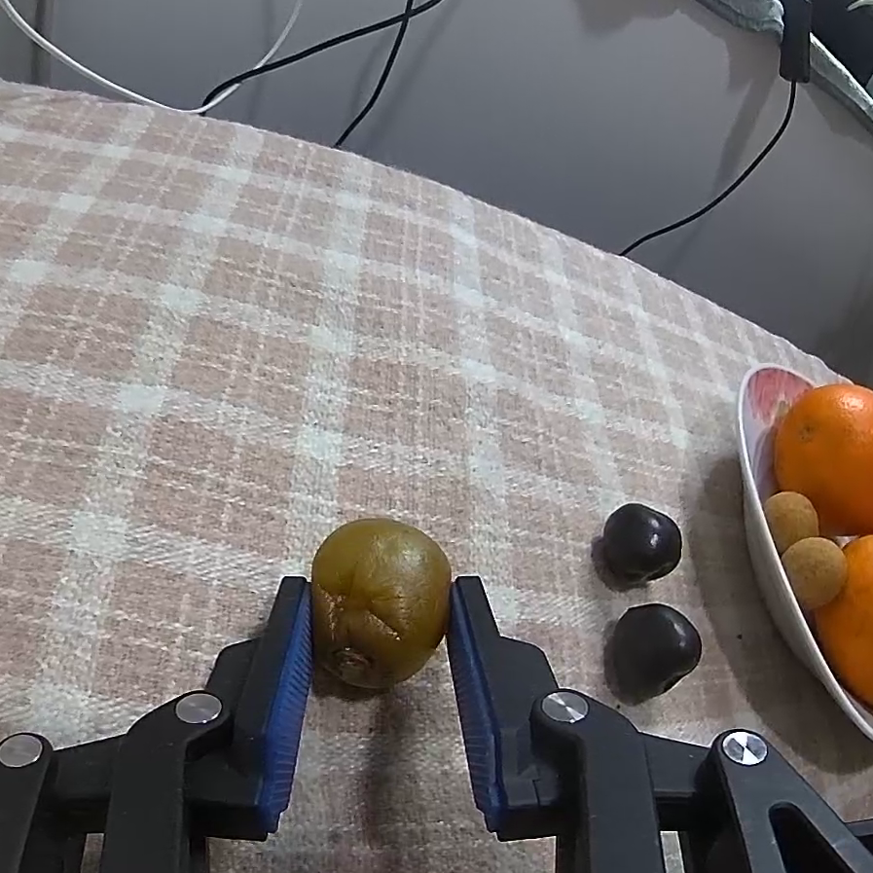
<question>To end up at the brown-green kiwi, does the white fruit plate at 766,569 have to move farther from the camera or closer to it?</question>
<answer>closer</answer>
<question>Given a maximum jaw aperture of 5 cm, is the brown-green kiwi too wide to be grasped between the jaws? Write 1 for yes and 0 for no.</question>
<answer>0</answer>
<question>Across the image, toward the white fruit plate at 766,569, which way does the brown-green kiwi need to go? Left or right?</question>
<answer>right</answer>
